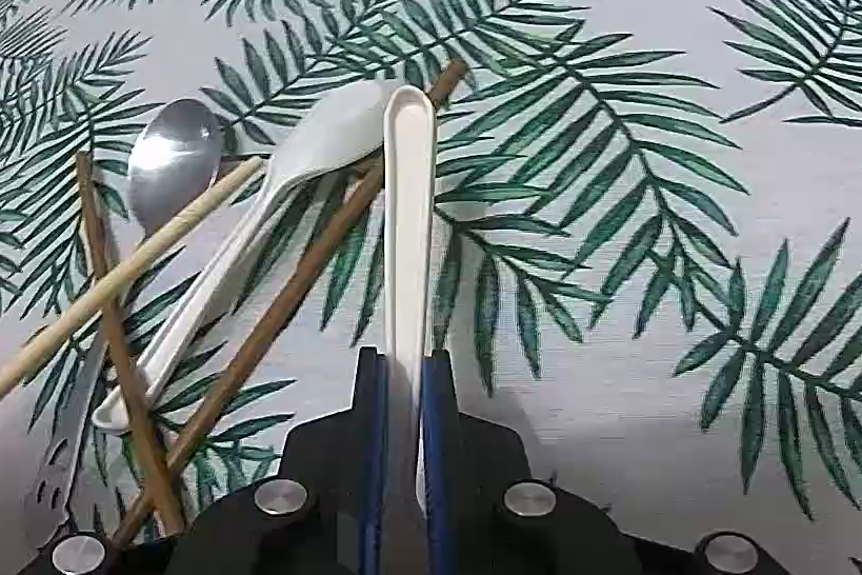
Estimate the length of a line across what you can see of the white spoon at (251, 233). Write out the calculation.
True span ≈ 12.0 cm
Edges: (142, 358), (385, 81)
Span in the image = √((385 - 142)² + (358 - 81)²) = 368 px
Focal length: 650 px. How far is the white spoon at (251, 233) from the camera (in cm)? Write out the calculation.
Distance from the camera = focal length × true span / span in the image = 650 × 12.0 / 368 = 21.2 cm
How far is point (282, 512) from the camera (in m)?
0.075
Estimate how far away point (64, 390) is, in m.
0.189
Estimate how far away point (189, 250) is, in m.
0.211
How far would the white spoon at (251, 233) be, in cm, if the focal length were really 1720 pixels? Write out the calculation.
Distance from the camera = focal length × true span / span in the image = 1720 × 12.0 / 368 = 56.1 cm
